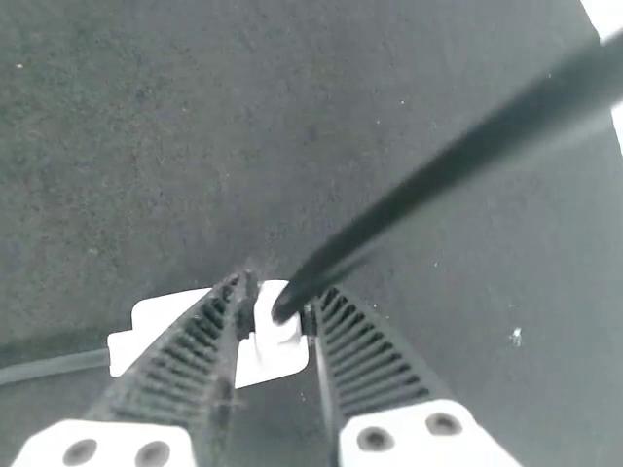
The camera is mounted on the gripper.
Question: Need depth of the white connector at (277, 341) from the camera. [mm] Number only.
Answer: 118

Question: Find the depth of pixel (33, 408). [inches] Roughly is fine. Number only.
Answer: 5

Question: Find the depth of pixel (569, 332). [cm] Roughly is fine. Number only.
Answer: 20

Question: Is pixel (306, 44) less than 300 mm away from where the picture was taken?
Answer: yes

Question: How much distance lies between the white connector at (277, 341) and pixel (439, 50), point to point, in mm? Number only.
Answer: 131

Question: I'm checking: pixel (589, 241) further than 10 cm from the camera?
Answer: yes

